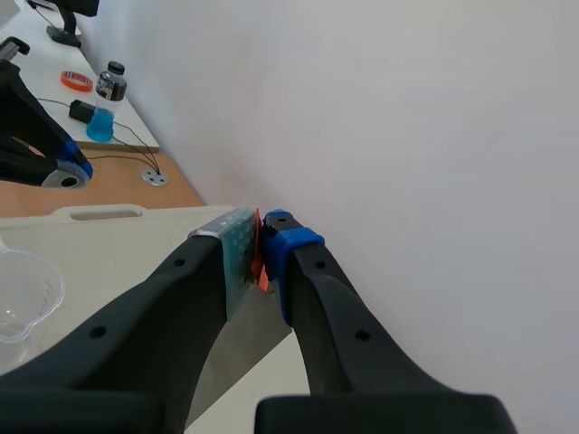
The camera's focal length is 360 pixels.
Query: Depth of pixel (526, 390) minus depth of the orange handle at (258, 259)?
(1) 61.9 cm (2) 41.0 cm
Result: (2)
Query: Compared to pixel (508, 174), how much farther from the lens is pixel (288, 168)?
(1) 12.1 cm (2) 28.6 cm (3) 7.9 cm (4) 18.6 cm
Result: (2)
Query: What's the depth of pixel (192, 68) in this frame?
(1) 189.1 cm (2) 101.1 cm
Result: (2)
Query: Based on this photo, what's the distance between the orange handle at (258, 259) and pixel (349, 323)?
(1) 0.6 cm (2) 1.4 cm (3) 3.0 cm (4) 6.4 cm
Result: (4)
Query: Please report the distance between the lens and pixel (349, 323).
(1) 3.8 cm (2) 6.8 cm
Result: (2)
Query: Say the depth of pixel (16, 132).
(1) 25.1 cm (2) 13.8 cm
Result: (1)
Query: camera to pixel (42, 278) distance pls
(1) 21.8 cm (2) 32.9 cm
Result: (2)
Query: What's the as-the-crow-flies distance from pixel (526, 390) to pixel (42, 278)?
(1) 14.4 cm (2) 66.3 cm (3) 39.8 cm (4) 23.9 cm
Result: (2)
